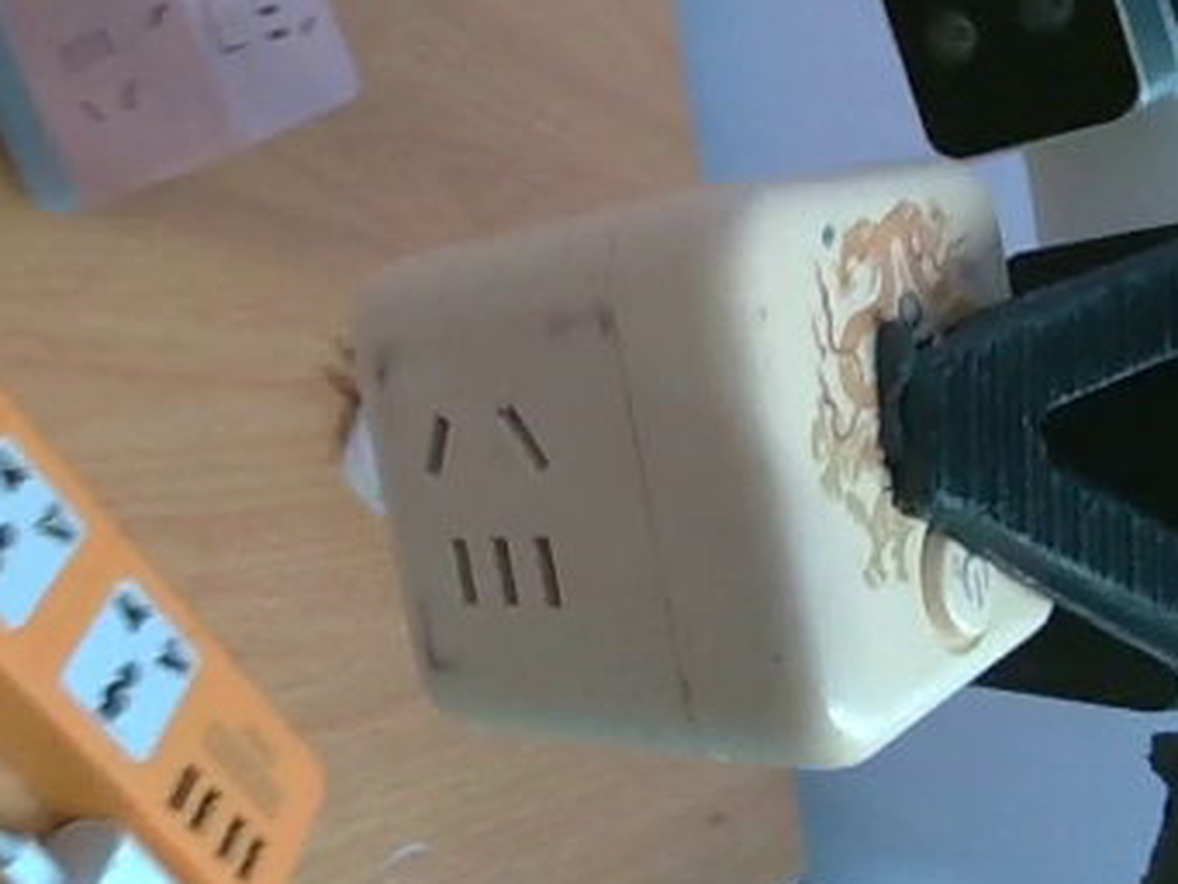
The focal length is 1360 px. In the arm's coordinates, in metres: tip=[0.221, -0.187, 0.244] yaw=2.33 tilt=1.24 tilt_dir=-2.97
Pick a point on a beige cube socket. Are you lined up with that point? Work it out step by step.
Beige cube socket: at (658, 547)
Spot straight below the gripper: left of the picture
Error right in the picture ~ 0.028 m
Error up in the picture ~ 0.027 m
Picture right, in the arm's axes = (cos(yaw), sin(yaw)) = (cos(2.33), sin(2.33)) = (-0.688, 0.725)
Picture up, in the arm's axes = (-sin(yaw), cos(yaw)) = (-0.725, -0.688)
Move = error right * picture right + error up * picture up = 0.028 * (-0.688, 0.725) + 0.027 * (-0.725, -0.688) = (-0.039, 0.002) m
Target = tip + move = (0.221, -0.187) + (-0.039, 0.002) = (0.182, -0.185) m
Length of the move = sqrt((-0.039)**2 + 0.002**2) = 0.039 m
Lined up (within 0.02 m)? 0.039 >= 0.02, so no
